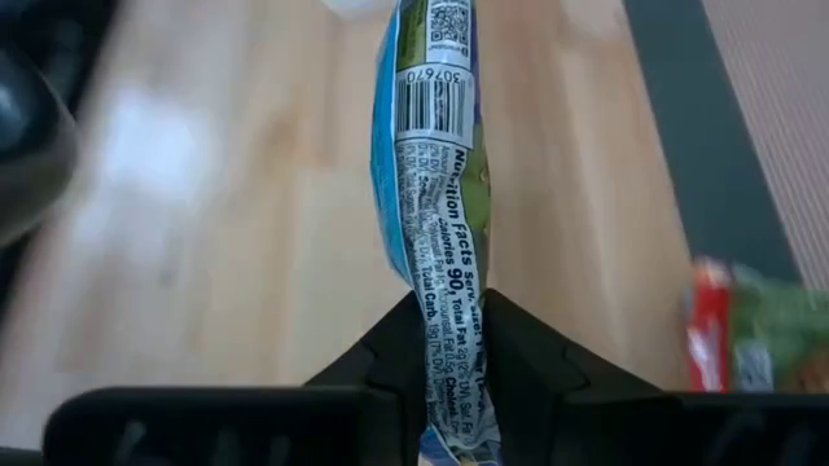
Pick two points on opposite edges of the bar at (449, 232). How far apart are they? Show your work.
Actual span ≈ 2.3 cm
Edges: (384, 238), (487, 229)
Apparent span = √((487 − 384)² + (238 − 229)²) = 103 px
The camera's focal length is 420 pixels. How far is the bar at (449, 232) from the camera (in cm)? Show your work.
Distance from the camera = focal length × actual span ÷ apparent span = 420 × 2.3 ÷ 103 = 9.4 cm
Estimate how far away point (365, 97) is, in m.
0.223
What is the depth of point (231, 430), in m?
0.035
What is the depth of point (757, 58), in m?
0.148
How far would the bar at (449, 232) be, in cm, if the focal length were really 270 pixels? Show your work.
Distance from the camera = focal length × actual span ÷ apparent span = 270 × 2.3 ÷ 103 = 6.0 cm
